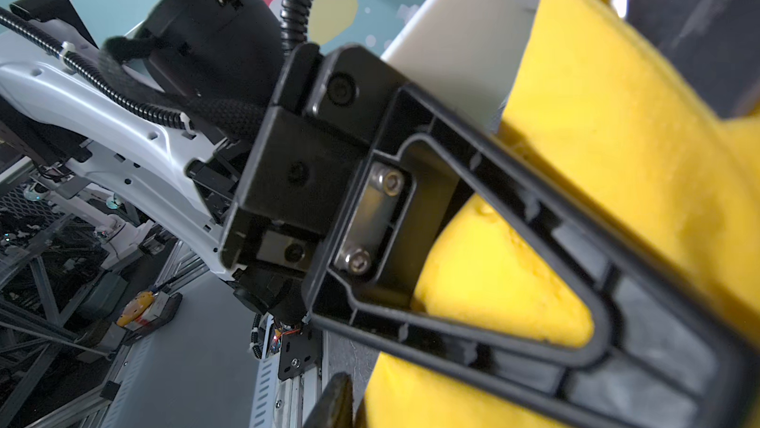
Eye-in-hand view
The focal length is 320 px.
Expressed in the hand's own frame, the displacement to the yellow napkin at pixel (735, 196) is 4.6 cm to the right, 7.0 cm up and 2.3 cm back.
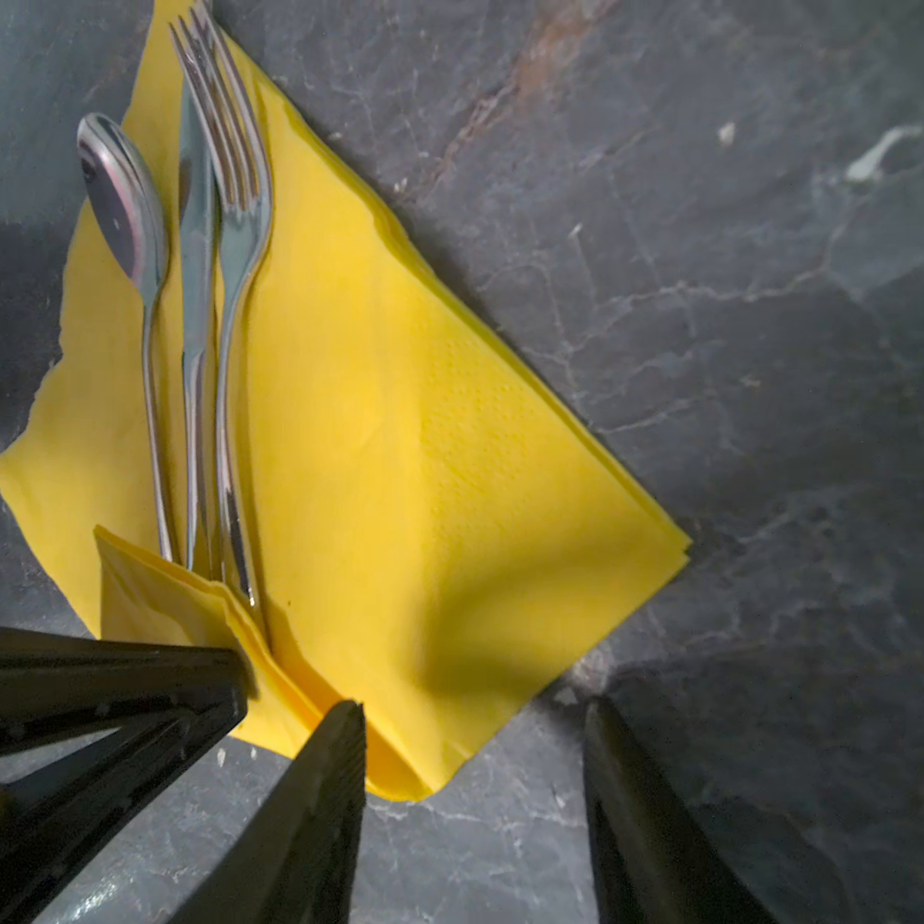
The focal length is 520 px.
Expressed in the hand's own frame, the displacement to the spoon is 10.1 cm to the left, 8.6 cm up and 10.5 cm forward.
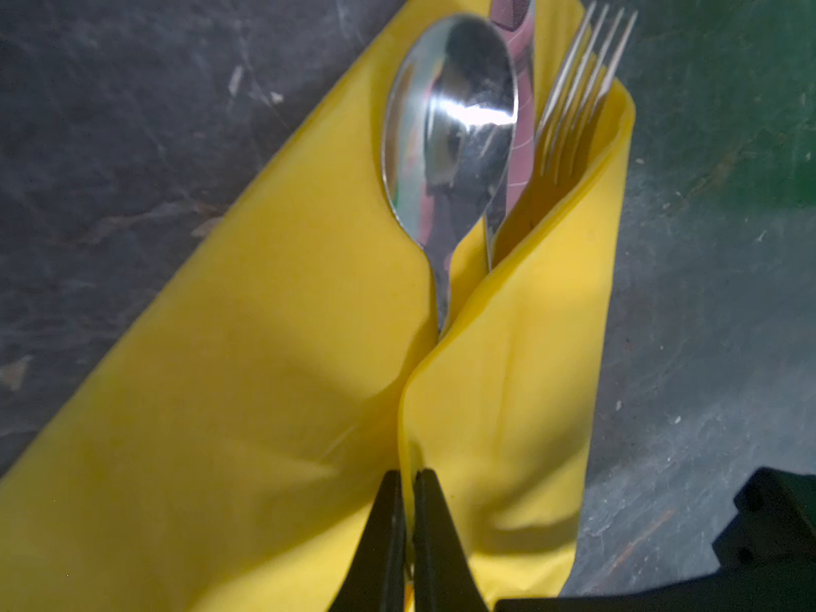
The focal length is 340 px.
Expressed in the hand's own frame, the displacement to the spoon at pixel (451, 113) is 1.1 cm to the right, 8.8 cm up and 2.2 cm forward.
